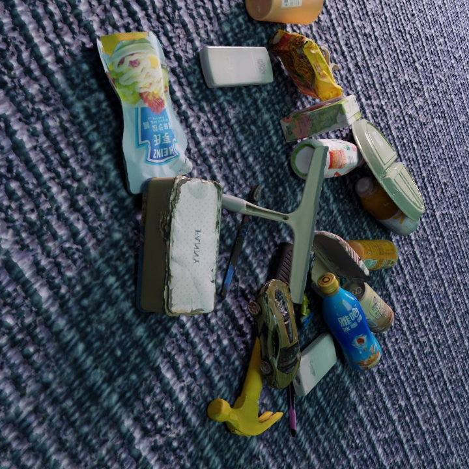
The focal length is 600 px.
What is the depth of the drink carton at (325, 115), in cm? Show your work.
Opposite edges: (282, 131), (359, 106)
Real span ≈ 13.0 cm
Apparent span = √((359 − 282)² + (131 − 106)²) = 81 px
Depth = focal length × real span ÷ apparent span = 600 × 13.0 ÷ 81 = 96.3 cm
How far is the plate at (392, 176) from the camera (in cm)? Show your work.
Opposite edges: (356, 121), (420, 218)
Real span ≈ 22.4 cm
Apparent span = √((420 − 356)² + (218 − 121)²) = 116 px
Depth = focal length × real span ÷ apparent span = 600 × 22.4 ÷ 116 = 115.9 cm
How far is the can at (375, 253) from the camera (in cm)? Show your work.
Opposite edges: (349, 245), (395, 245)
Real span ≈ 8.5 cm
Apparent span = 395 − 349 = 46 px
Depth = focal length × real span ÷ apparent span = 600 × 8.5 ÷ 46 = 110.9 cm
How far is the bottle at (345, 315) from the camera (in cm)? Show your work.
Opposite edges: (323, 274), (370, 368)
Real span ≈ 17.7 cm
Apparent span = √((370 − 323)² + (368 − 274)²) = 105 px
Depth = focal length × real span ÷ apparent span = 600 × 17.7 ÷ 105 = 101.1 cm
